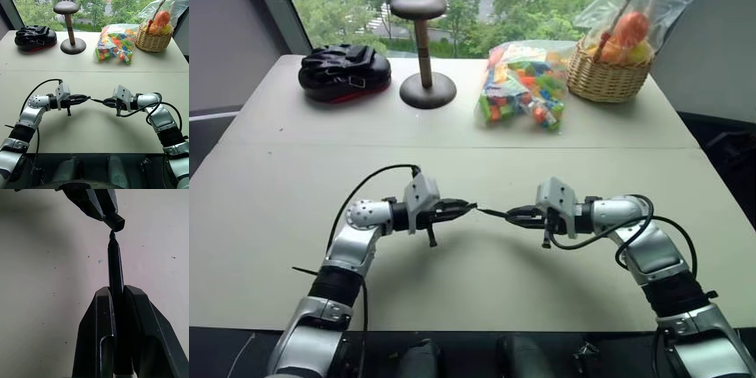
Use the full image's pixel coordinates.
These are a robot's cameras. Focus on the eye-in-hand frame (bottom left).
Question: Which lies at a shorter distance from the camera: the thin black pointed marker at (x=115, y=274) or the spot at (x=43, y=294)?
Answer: The thin black pointed marker at (x=115, y=274).

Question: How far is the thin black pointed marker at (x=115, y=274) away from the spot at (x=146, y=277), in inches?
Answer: 2.6 in.

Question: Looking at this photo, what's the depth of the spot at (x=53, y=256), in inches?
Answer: 6.2 in.

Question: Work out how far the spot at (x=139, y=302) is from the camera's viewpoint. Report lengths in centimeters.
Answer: 7.0 cm.

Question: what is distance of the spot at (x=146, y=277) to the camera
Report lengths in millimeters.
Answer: 149 mm.

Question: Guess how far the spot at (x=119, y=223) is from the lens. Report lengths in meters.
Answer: 0.122 m.

